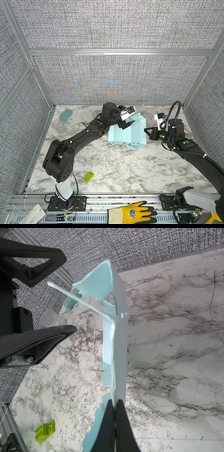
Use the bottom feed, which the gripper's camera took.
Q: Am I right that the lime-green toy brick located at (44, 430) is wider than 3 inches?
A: no
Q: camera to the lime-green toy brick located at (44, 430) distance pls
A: 0.378 meters
